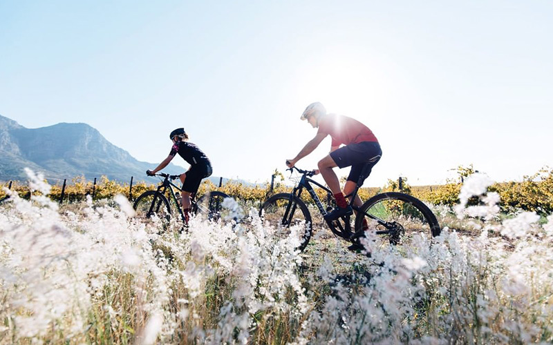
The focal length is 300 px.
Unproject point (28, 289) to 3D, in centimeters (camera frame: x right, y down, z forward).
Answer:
(-97, 46, 116)

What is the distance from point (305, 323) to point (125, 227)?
165 cm

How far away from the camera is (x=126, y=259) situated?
4.50 ft

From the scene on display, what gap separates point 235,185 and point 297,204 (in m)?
12.7

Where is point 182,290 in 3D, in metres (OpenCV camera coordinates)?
(-0.67, 0.83, 2.11)

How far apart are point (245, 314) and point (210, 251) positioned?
988 millimetres

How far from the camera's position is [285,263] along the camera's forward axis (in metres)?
1.83

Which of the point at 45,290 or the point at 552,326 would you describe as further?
the point at 552,326

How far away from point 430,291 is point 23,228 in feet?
8.02

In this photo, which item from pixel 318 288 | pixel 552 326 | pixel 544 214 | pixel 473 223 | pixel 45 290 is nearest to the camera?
pixel 45 290

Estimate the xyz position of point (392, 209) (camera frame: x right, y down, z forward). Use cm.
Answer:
(325, 103, 832)

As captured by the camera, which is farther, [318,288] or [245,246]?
[318,288]

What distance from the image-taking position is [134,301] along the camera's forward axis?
7.02ft

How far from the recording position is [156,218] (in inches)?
123

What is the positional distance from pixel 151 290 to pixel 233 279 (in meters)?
0.61

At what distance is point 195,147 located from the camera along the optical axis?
19.7 feet

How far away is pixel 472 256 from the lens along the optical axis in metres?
2.02

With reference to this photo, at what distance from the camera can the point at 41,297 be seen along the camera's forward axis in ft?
3.73

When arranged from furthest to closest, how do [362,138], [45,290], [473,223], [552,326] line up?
1. [362,138]
2. [473,223]
3. [552,326]
4. [45,290]

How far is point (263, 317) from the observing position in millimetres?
1490

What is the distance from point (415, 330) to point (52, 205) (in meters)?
2.35

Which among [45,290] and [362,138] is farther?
[362,138]

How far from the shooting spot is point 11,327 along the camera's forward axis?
134 cm
